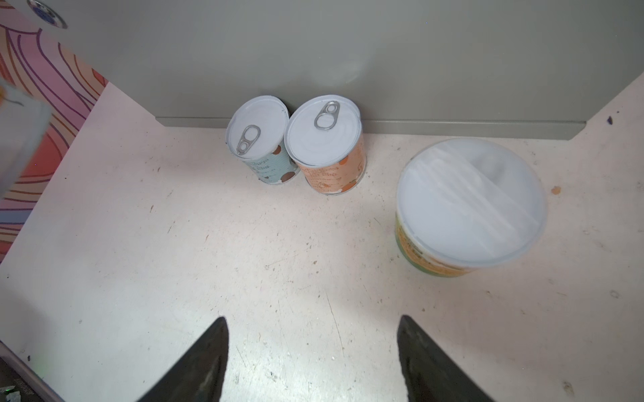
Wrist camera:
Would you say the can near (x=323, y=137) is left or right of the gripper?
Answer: The can near (x=323, y=137)? right.
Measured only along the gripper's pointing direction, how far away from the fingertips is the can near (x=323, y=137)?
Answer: Looks like 15.0 centimeters.
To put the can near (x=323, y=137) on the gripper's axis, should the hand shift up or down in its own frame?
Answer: Move up.
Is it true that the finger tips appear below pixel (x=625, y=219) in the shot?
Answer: Yes.
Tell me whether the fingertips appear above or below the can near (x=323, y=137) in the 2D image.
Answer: The fingertips appear below the can near (x=323, y=137) in the 2D image.
